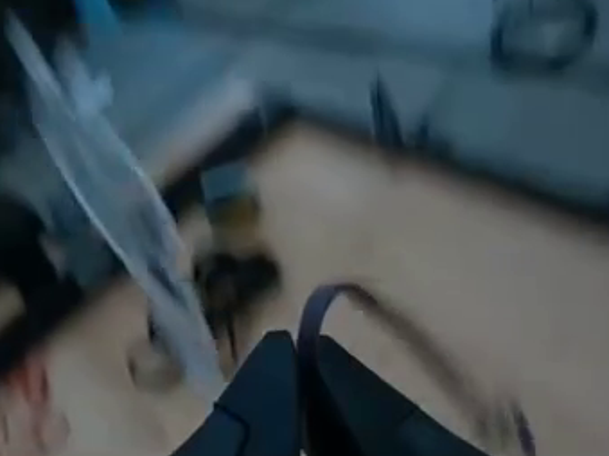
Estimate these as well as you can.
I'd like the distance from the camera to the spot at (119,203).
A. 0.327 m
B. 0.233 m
B
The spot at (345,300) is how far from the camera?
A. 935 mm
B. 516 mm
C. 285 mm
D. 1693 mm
B
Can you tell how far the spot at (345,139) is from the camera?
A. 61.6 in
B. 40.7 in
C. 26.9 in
C
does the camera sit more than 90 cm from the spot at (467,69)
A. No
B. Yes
B
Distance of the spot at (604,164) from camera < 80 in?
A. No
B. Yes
B
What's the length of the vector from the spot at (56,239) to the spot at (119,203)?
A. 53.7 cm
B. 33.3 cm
A
